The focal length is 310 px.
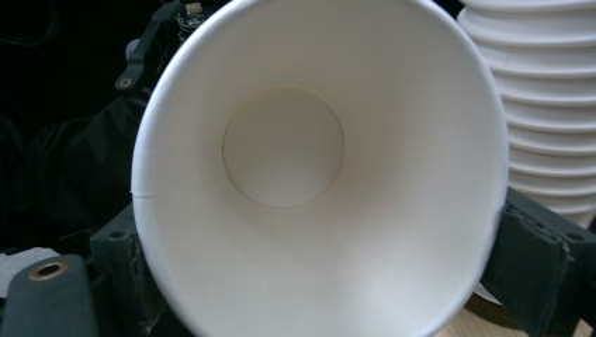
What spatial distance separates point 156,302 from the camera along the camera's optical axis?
0.220ft

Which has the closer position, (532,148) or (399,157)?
(399,157)

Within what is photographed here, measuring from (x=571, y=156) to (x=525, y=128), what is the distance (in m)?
0.02

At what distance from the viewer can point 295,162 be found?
12.4cm

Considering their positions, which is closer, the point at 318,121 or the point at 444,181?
the point at 444,181

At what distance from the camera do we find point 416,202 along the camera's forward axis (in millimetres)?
89

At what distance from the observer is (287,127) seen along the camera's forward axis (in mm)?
116

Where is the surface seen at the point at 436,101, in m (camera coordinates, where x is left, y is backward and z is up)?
(-0.034, -0.075, 0.016)

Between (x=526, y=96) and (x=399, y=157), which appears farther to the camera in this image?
(x=526, y=96)

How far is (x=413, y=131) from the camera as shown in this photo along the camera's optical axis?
8.5 cm

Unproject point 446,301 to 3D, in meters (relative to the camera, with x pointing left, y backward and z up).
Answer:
(-0.036, -0.073, -0.032)

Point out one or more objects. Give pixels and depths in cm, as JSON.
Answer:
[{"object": "single white paper cup", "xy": [281, 148], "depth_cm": 12.0}]

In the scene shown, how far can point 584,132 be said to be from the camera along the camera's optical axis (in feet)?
0.41

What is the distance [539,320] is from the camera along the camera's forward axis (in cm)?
6.4

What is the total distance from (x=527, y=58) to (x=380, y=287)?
105 mm

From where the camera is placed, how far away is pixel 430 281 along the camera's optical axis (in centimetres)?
7.8

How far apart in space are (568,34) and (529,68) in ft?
0.05

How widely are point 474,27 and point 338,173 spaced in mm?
88
